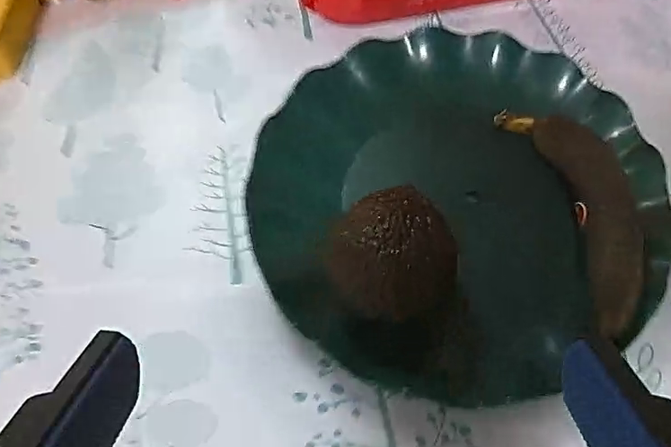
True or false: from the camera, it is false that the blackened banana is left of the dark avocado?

true

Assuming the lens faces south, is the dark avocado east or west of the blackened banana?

east

